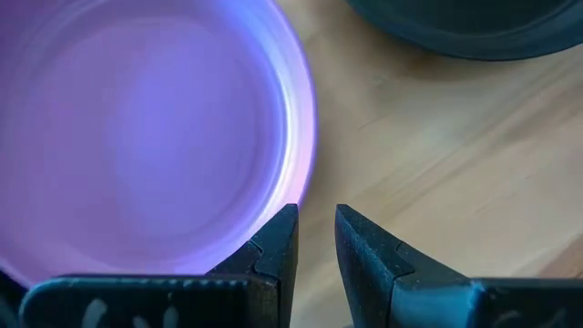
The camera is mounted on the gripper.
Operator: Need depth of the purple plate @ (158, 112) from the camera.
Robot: 0.172 m.
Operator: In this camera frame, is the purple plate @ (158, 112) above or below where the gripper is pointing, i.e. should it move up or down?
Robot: Up.
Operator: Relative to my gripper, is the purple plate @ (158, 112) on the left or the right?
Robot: Left.
